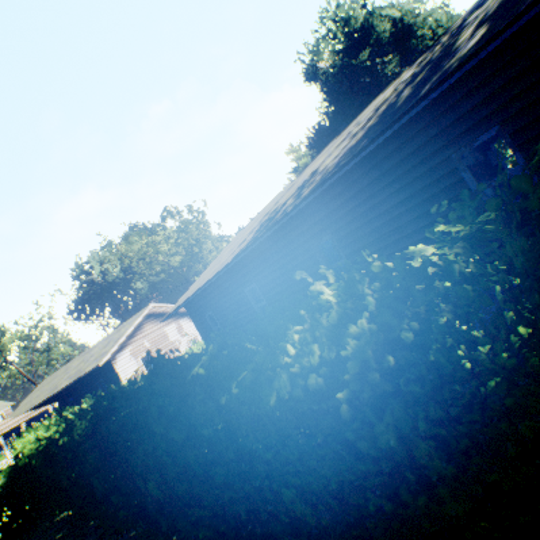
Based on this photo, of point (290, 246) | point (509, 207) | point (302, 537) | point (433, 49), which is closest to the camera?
point (509, 207)

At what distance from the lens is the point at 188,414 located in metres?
4.87

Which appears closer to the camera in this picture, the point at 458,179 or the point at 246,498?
the point at 246,498

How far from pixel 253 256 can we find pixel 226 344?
37.0ft

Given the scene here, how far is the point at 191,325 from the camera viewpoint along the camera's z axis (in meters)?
37.2

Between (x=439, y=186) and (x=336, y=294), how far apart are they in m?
6.48

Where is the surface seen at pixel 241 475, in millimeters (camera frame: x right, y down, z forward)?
(-315, 2147, 4685)

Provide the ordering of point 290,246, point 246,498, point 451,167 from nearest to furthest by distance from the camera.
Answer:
point 246,498, point 451,167, point 290,246

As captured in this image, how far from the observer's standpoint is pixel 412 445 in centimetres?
283

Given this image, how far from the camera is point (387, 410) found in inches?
97.2

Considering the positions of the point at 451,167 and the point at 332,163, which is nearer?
the point at 451,167

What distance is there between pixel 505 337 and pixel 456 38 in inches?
310

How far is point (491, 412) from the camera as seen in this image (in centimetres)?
265

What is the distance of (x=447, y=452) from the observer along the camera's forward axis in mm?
2693

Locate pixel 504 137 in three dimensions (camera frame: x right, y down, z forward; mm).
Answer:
(3819, -2199, 7282)

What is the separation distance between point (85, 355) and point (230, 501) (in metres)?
36.3

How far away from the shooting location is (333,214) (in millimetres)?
11123

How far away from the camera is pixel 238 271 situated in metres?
16.4

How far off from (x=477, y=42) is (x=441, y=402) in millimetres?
5649

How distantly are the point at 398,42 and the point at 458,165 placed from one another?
65.6m

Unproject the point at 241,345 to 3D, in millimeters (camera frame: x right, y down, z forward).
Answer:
(-261, 656, 3843)

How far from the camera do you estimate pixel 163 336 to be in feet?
113

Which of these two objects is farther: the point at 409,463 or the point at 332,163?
the point at 332,163
